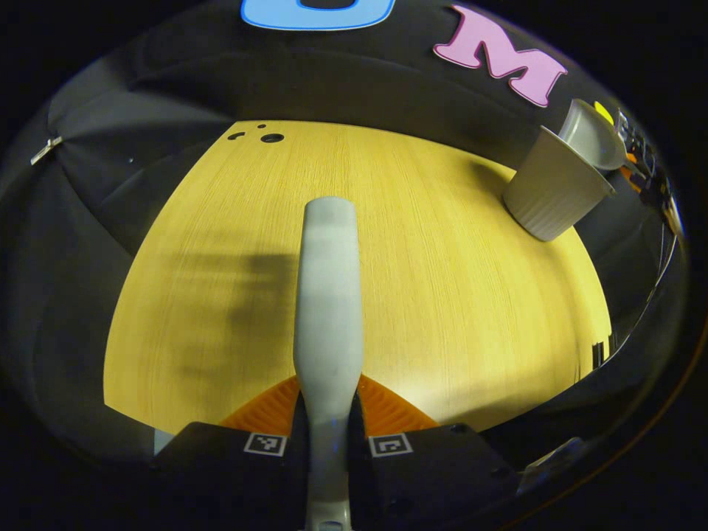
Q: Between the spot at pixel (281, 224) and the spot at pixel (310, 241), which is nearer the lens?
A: The spot at pixel (310, 241).
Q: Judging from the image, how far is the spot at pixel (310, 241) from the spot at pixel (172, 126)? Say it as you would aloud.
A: Six hundred fifty-three millimetres.
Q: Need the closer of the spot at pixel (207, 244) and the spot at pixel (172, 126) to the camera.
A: The spot at pixel (207, 244).
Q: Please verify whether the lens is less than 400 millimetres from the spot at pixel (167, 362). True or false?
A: True.
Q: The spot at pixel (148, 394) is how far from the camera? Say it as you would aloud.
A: One hundred forty-six millimetres.
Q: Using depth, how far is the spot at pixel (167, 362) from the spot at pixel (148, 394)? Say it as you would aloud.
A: Fifty-seven millimetres.
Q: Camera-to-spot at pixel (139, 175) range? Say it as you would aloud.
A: Three hundred ninety-one millimetres.
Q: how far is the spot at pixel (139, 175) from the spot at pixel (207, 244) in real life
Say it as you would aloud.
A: Four hundred sixty-eight millimetres.
